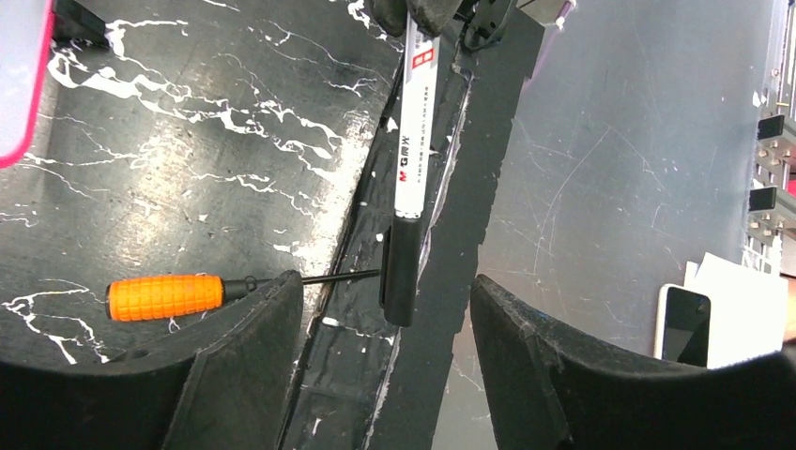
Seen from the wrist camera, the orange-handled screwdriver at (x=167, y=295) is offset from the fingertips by 13.4 centimetres left.
